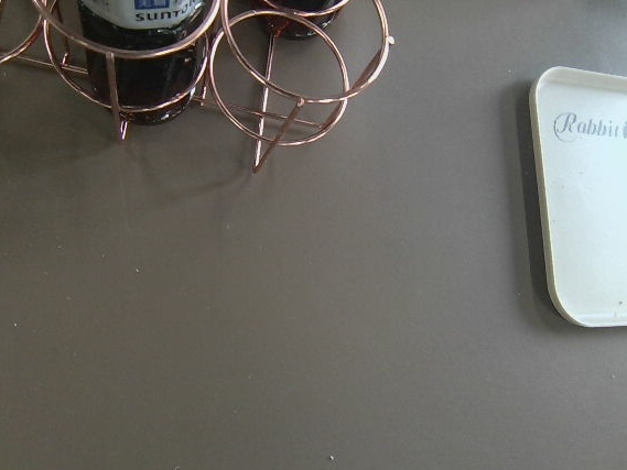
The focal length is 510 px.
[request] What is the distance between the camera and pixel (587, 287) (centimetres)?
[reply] I'd estimate 42.7 cm.
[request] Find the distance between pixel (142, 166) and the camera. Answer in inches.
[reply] Close to 13.1 in.
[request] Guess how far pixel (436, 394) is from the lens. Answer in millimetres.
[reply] About 370 mm.
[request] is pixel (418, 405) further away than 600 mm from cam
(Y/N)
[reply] N.
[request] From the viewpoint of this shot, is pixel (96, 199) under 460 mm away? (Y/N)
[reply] Y.
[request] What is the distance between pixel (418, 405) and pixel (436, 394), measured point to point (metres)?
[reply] 0.017 m or so.
